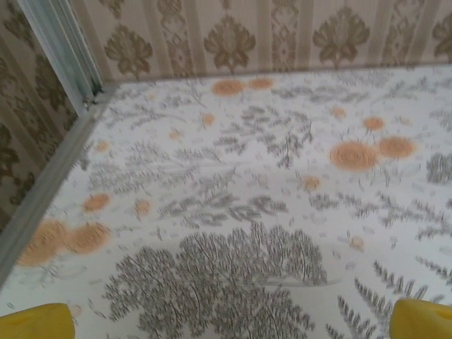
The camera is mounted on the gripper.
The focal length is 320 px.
[request] The metal rail at column 25, row 223 sits on which side of the fingers, left or right?
[reply] left
[request] Given the gripper's current pointing direction, how far ahead of the fingertips is the metal rail at column 25, row 223?
[reply] 19.1 centimetres
